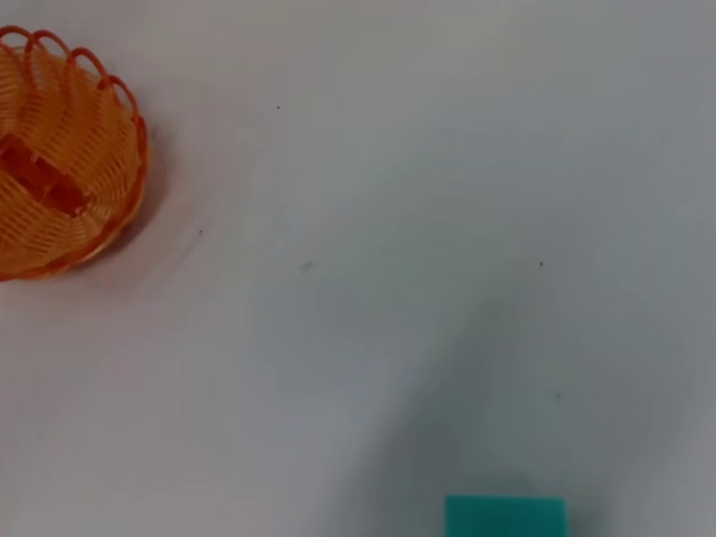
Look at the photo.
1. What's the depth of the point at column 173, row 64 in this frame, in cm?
34.5 cm, roughly.
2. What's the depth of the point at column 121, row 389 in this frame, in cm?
30.9 cm, roughly.
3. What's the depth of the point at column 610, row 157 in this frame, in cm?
31.7 cm, roughly.
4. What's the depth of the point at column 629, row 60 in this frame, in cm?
32.7 cm, roughly.
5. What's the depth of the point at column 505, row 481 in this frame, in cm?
28.8 cm, roughly.
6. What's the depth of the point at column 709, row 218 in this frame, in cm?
30.7 cm, roughly.
